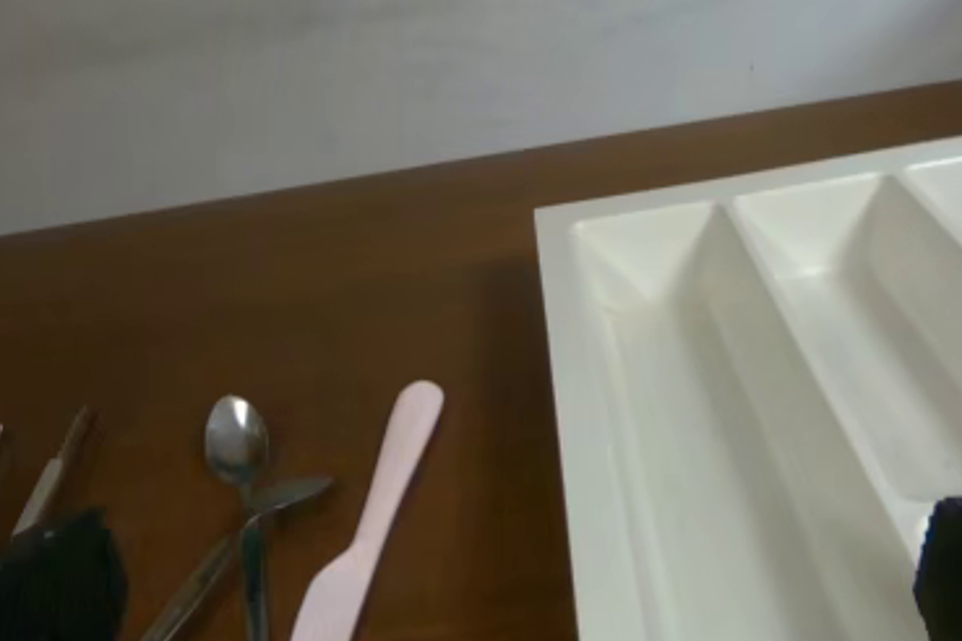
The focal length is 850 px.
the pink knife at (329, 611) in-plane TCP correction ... left 0.07 meters and down 0.18 meters
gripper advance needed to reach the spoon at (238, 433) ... 0.22 meters
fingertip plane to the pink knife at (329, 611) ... 0.14 meters
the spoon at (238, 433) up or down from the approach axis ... down
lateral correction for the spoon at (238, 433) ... left 0.13 meters
